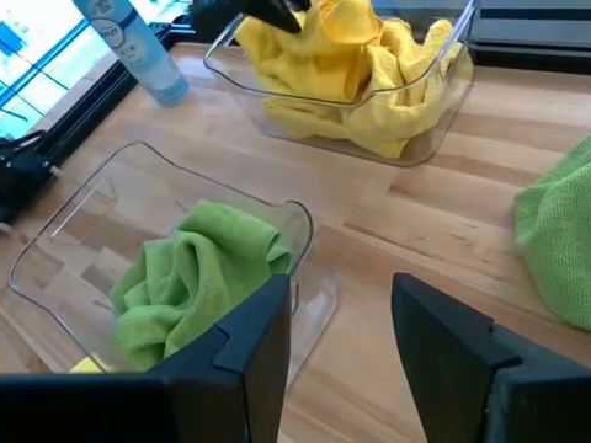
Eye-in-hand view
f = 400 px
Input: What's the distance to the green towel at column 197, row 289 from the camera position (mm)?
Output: 312
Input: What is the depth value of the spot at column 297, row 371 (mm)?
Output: 322
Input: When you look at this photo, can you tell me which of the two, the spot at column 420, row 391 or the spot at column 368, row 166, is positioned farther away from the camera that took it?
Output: spot at column 368, row 166
